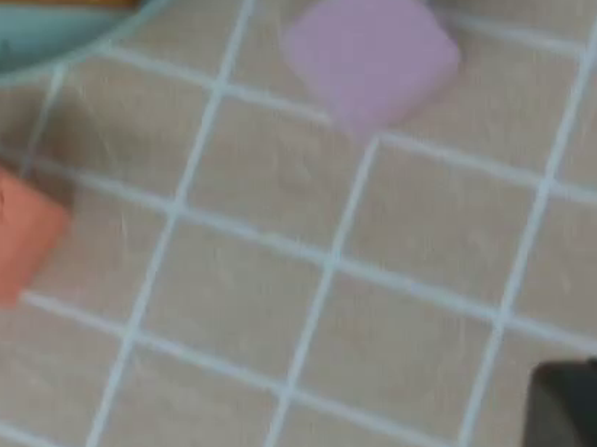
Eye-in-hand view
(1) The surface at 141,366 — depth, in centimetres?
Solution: 38.6cm
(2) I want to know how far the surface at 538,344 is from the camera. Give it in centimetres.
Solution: 38.1cm
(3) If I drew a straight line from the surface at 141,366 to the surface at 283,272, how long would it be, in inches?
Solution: 2.0in
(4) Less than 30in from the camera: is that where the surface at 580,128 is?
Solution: yes
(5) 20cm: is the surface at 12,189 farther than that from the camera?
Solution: yes
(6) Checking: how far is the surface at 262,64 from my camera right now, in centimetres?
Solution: 39.4cm
